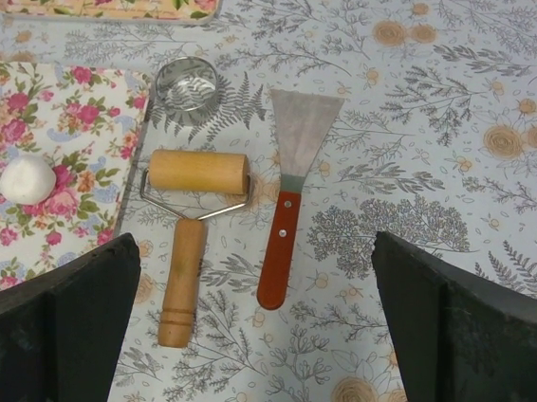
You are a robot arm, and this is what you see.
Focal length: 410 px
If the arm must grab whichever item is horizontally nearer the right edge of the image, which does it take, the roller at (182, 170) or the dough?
The roller.

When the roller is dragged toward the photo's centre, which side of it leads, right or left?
Right.

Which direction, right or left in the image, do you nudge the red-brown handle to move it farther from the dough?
Right.

